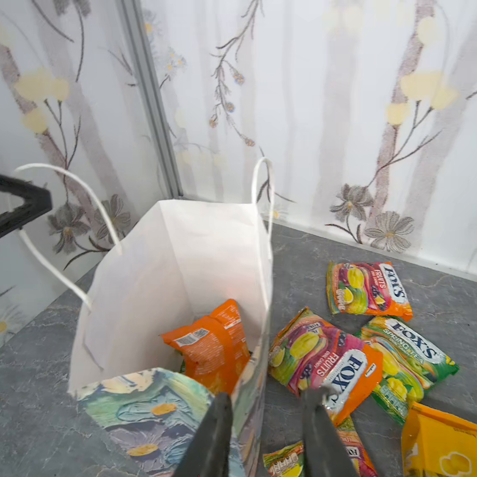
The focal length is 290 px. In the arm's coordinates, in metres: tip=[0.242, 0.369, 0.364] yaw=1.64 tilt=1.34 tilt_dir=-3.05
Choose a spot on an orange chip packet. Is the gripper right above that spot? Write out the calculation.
Orange chip packet: at (216, 355)
Where the gripper would land: below the image
Offset right in the image ≈ -0.069 m
Offset up in the image ≈ 0.146 m
Image right, in the arm's axes = (cos(yaw), sin(yaw)) = (cos(1.64), sin(1.64)) = (-0.069, 0.998)
Image up, in the arm's axes = (-sin(yaw), cos(yaw)) = (-0.998, -0.069)
Move = offset right · image right + offset up · image up = -0.069 · (-0.069, 0.998) + 0.146 · (-0.998, -0.069) = (-0.141, -0.079) m
New position = tip + move = (0.242, 0.369) + (-0.141, -0.079) = (0.101, 0.290) m
Distance to move = √((-0.141)² + (-0.079)²) = 0.162 m
Lined up (within 0.02 m)? 0.162 ≥ 0.02, so no
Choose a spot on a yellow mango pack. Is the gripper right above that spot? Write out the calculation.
Yellow mango pack: at (467, 466)
Where the gripper would land: below the image
Offset right in the image ≈ 0.213 m
Offset up in the image ≈ 0.062 m
Image right, in the arm's axes = (cos(yaw), sin(yaw)) = (cos(1.64), sin(1.64)) = (-0.069, 0.998)
Image up, in the arm's axes = (-sin(yaw), cos(yaw)) = (-0.998, -0.069)
Move = offset right · image right + offset up · image up = 0.213 · (-0.069, 0.998) + 0.062 · (-0.998, -0.069) = (-0.077, 0.208) m
New position = tip + move = (0.242, 0.369) + (-0.077, 0.208) = (0.165, 0.577) m
Distance to move = √((-0.077)² + 0.208²) = 0.222 m
Lined up (within 0.02 m)? 0.222 ≥ 0.02, so no
